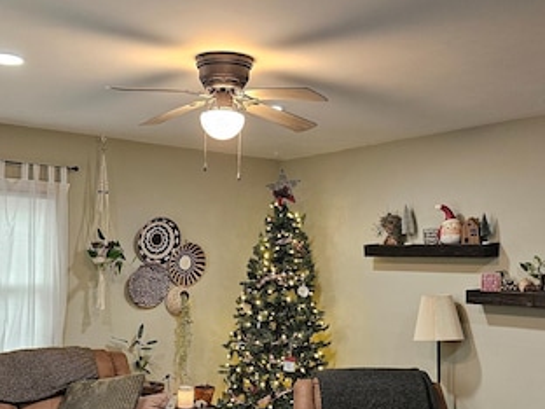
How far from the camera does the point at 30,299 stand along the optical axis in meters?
4.89

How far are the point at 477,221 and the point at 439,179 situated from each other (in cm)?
46

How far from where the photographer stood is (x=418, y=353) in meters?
5.00

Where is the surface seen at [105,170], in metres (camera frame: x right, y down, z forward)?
(-1.23, -0.24, 5.36)

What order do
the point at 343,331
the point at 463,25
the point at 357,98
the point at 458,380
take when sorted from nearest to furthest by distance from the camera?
the point at 463,25 < the point at 357,98 < the point at 458,380 < the point at 343,331

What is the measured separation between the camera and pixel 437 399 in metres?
4.37

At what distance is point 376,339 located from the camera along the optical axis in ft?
17.5

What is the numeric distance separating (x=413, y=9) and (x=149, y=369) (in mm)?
3735

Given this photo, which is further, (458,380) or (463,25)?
(458,380)

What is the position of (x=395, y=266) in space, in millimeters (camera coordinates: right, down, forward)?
(871, 447, 5225)

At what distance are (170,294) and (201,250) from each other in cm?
45

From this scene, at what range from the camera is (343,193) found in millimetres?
5702

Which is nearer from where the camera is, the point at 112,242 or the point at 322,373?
the point at 322,373

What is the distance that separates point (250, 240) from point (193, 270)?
62 centimetres

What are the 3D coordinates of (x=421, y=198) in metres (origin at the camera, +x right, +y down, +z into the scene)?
(1.02, -0.03, 5.10)

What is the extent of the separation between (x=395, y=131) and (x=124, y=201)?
2.04 m

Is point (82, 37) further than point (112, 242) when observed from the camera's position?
No

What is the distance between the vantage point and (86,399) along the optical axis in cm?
439

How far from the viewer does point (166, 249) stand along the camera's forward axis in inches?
222

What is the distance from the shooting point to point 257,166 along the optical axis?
6.26m

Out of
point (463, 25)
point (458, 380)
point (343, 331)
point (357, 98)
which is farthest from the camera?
point (343, 331)

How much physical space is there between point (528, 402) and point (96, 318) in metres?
2.98

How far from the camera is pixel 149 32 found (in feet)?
9.43
